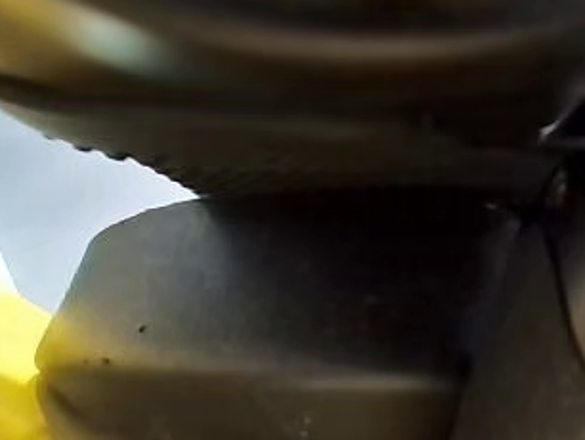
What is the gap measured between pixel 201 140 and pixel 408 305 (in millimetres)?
32

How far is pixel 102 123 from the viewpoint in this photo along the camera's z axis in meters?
0.068

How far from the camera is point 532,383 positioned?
0.180ft

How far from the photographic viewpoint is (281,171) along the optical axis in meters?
0.073

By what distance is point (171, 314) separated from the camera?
9.6 centimetres

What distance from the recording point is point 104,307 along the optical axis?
0.106 metres

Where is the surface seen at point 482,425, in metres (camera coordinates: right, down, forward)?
(0.022, 0.024, 0.062)

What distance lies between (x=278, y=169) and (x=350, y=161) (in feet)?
0.035

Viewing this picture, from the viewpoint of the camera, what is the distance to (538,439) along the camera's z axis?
0.177 ft

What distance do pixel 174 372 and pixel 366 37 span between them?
0.197ft

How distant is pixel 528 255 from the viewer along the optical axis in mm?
58

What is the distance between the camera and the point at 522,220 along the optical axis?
0.066 meters

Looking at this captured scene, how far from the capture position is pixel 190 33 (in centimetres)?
5.6

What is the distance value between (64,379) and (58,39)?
66mm

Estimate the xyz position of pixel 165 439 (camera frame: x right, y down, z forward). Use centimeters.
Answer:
(-2.1, 3.6, 9.7)

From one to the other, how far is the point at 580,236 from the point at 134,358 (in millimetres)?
72

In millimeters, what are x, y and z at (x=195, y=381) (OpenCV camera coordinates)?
(-14, 24, 89)
